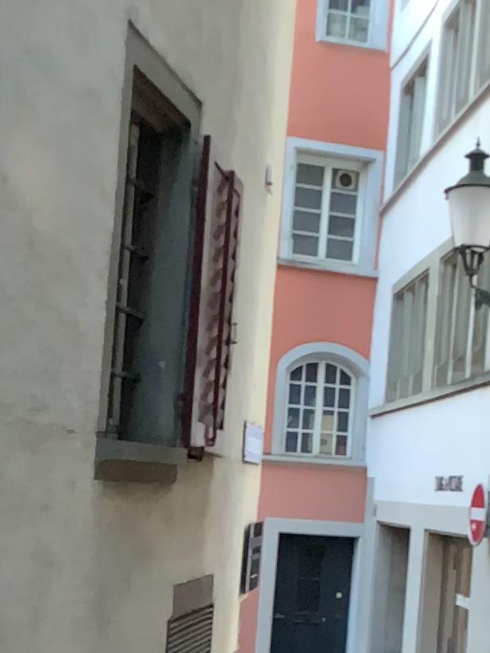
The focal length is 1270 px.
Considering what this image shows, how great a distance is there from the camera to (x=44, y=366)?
11.9 ft

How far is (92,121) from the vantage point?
3982mm

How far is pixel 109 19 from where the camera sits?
13.6 feet

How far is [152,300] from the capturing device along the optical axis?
4.83 m

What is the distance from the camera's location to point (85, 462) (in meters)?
4.01
